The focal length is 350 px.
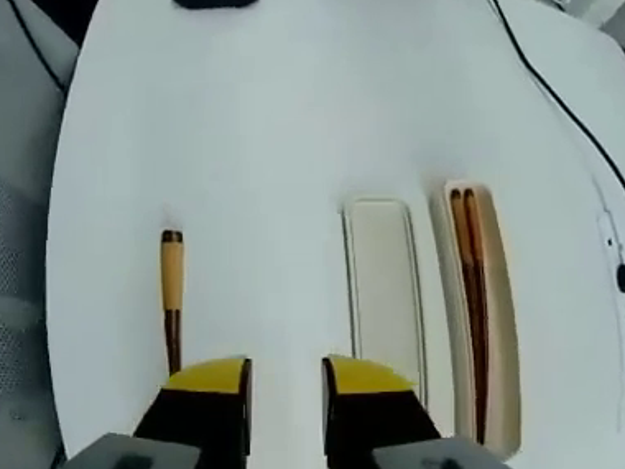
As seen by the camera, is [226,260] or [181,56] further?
[181,56]

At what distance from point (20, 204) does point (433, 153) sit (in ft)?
1.232

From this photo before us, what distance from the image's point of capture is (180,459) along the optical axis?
5.7cm

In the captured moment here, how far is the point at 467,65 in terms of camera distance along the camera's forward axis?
0.351 meters

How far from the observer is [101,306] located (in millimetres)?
209

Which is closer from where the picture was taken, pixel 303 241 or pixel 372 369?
pixel 372 369

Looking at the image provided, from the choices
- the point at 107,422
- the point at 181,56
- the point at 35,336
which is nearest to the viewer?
the point at 107,422

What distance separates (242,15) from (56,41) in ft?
0.661

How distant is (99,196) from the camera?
23.0 centimetres

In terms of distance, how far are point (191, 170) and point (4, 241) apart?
0.590ft

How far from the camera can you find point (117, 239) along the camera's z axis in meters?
0.225

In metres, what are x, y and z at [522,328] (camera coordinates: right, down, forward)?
(0.191, 0.088, 0.267)

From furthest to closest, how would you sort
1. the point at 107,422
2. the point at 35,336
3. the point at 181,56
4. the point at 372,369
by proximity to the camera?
1. the point at 181,56
2. the point at 35,336
3. the point at 107,422
4. the point at 372,369

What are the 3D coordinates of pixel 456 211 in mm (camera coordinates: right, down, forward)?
(122, -17, 276)

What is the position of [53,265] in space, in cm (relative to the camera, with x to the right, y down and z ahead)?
(-19.2, 2.8, 20.8)

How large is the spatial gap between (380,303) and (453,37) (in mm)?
342

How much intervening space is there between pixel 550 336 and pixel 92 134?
1.496 ft

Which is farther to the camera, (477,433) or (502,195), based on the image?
(502,195)

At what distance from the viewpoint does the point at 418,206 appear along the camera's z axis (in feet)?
0.913

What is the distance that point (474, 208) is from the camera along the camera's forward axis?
27.4 cm

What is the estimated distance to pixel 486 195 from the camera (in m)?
0.271

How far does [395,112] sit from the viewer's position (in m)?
0.304

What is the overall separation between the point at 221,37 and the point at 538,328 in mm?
416
